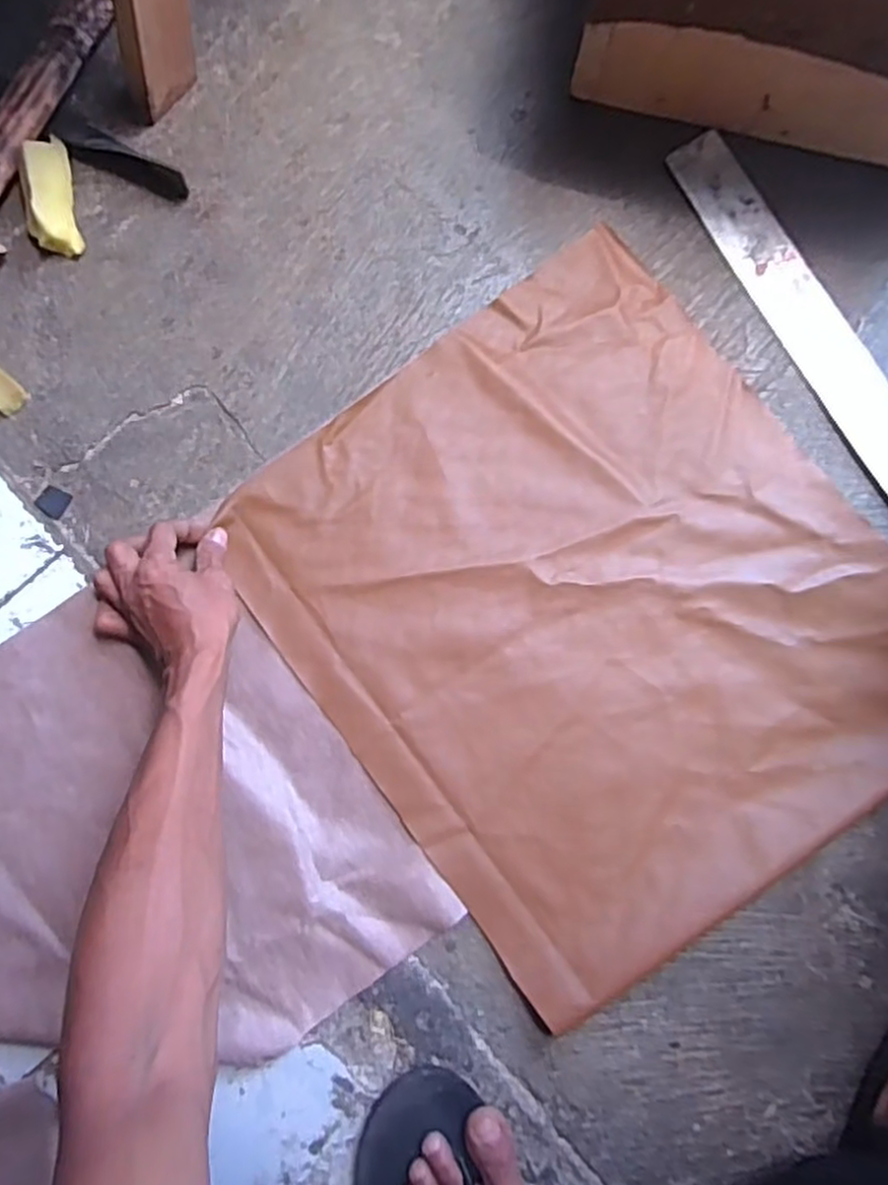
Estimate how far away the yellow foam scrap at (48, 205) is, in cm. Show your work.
Edge pixels: (39, 140), (61, 256)
Actual size ≈ 10.2 cm
Size in the image = √((61 − 39)² + (256 − 140)²) = 118 px
Focal length ≈ 720 px
Distance = focal length × actual size ÷ size in the image = 720 × 10.2 ÷ 118 = 62.2 cm
